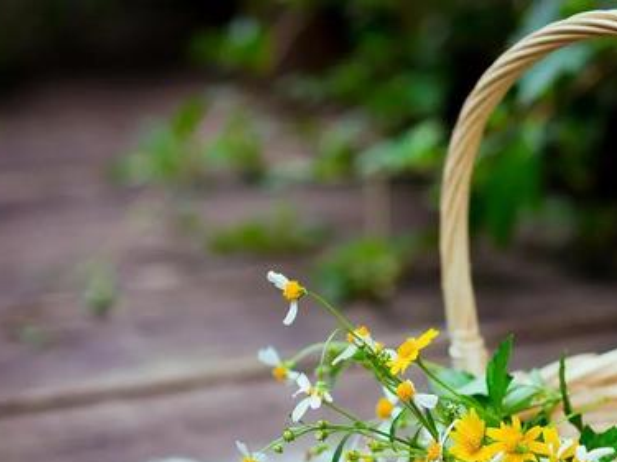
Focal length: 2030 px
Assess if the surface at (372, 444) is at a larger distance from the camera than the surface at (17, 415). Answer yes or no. no
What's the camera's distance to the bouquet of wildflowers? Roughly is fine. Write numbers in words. one hundred three centimetres
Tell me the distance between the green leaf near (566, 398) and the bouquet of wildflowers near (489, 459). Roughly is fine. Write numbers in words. eleven centimetres
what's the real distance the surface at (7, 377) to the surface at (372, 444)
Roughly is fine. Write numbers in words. sixty-six centimetres
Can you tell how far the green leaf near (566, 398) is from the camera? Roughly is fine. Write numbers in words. one hundred thirteen centimetres
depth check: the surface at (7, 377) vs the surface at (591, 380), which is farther the surface at (7, 377)
